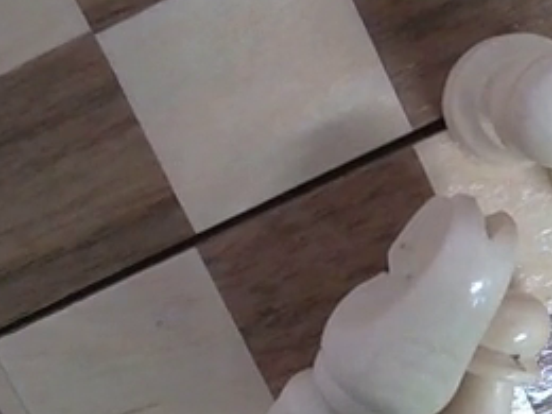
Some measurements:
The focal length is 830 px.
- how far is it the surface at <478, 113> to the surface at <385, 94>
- 1.5 cm
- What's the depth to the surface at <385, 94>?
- 10.4 cm
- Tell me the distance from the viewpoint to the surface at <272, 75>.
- 10.4 cm
